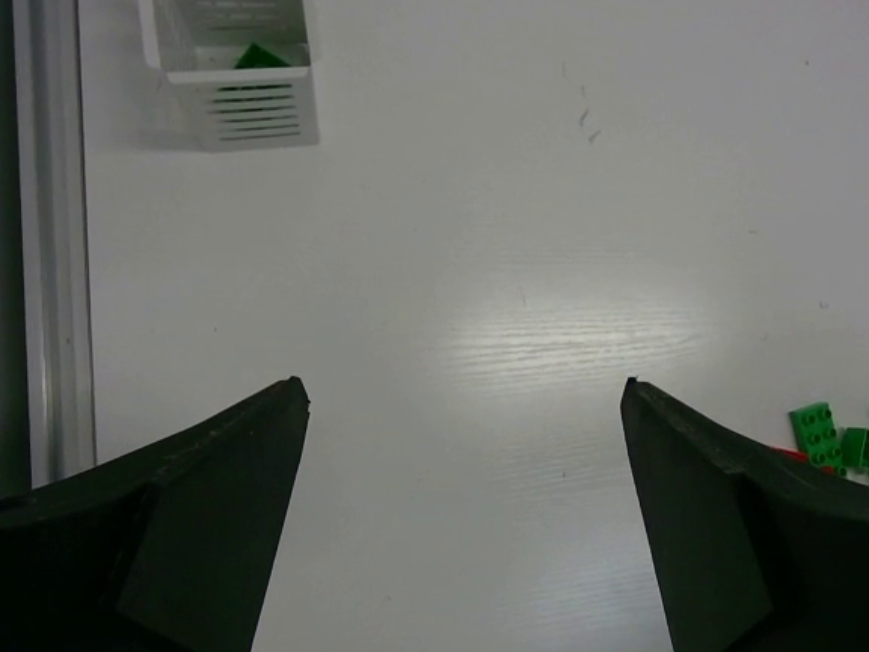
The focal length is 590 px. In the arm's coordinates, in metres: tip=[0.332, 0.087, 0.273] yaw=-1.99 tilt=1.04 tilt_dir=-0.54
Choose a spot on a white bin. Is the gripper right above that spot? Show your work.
White bin: pixel (205, 8)
Going straight down, the gripper lands at: (399, 409)
Error right in the picture: about -0.127 m
Error up in the picture: about 0.245 m
Picture right, in the arm's axes = (cos(yaw), sin(yaw)) = (cos(-1.99), sin(-1.99)) = (-0.407, -0.913)
Picture up, in the arm's axes = (-sin(yaw), cos(yaw)) = (0.913, -0.407)
Move = error right * picture right + error up * picture up = -0.127 * (-0.407, -0.913) + 0.245 * (0.913, -0.407) = (0.275, 0.016) m
Goal = tip + move = (0.332, 0.087) + (0.275, 0.016) = (0.607, 0.103) m
Length of the move = sqrt(0.275^2 + 0.016^2) = 0.275 m
Lined up (within 0.02 m)? 0.275 >= 0.02, so no
